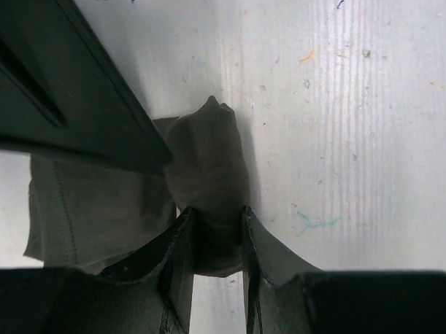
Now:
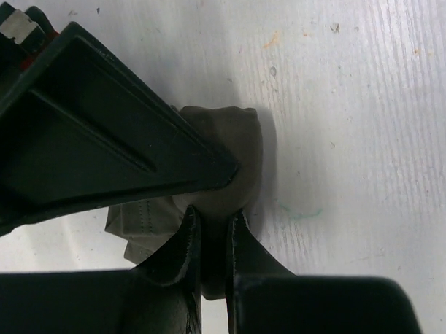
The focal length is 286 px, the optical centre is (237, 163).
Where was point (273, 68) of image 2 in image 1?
[307, 81]
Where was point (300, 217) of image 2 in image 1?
[317, 225]
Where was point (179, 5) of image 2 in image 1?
[223, 11]
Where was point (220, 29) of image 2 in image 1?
[261, 39]
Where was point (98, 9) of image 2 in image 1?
[134, 0]
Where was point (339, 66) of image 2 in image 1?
[367, 87]
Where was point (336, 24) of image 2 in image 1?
[368, 51]
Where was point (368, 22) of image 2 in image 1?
[395, 53]
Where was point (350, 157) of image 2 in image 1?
[369, 170]
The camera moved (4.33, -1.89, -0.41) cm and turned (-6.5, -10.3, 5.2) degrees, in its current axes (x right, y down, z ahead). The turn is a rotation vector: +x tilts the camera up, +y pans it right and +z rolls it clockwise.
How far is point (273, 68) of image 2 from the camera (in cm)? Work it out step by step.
Same point in image 1: (307, 81)
Lens distortion: small
Corrected for the turn = (307, 81) rotated by (6.5, 10.3, -5.2) degrees = (359, 29)
Disparity in x = 359 - 273 = 86 px
Pixels from centre = 359 - 237 = 122 px
Depth = (focal length * move right - pixels from centre * move ahead) / disparity = (286 * 4.33 - 122 * (-0.41)) / 86 = (1238.38 - (-50.02)) / 86 = 1288.4 / 86 = 15.0 cm
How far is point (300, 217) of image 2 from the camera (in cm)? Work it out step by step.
Same point in image 1: (317, 225)
Lens distortion: small
Corrected for the turn = (317, 225) rotated by (6.5, 10.3, -5.2) degrees = (378, 185)
Disparity in x = 378 - 300 = 78 px
Pixels from centre = 378 - 237 = 141 px
Depth = (focal length * move right - pixels from centre * move ahead) / disparity = (286 * 4.33 - 141 * (-0.41)) / 78 = (1238.38 - (-57.81)) / 78 = 1296.19 / 78 = 16.6 cm
